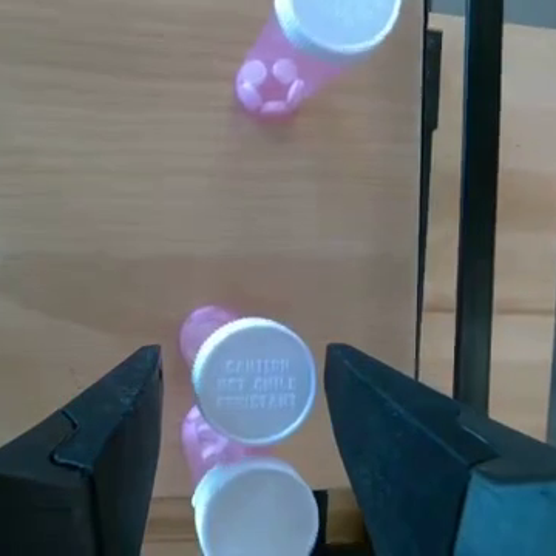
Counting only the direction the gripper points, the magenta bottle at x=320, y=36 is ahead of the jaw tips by 20 mm.
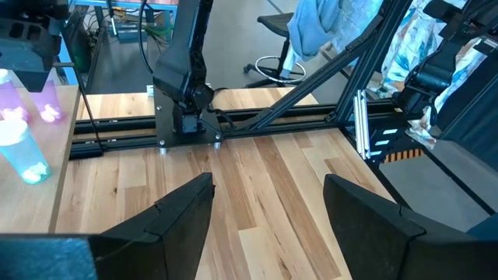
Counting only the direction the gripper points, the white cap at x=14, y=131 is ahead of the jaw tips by 101 mm.
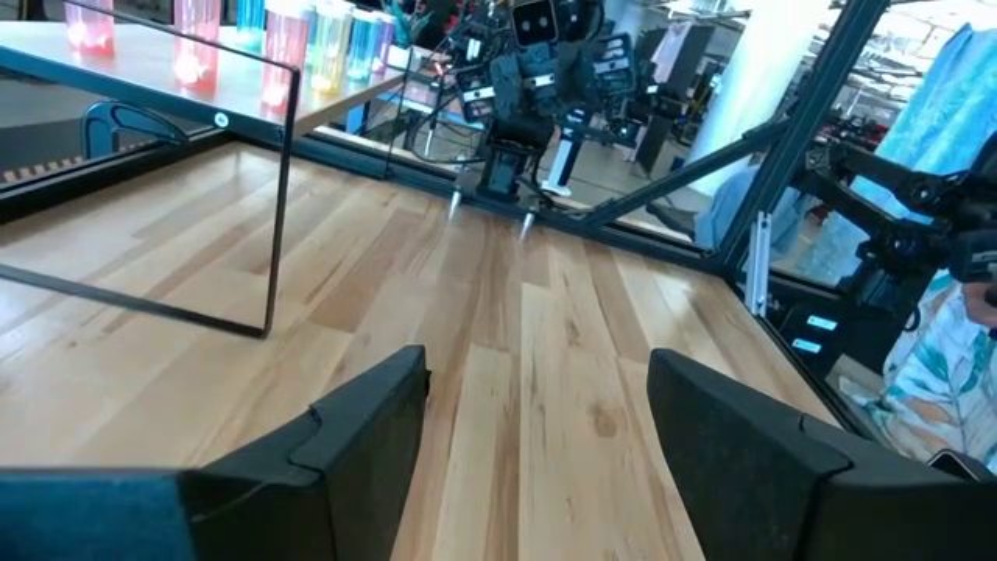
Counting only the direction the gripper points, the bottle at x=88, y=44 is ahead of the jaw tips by 240 mm.
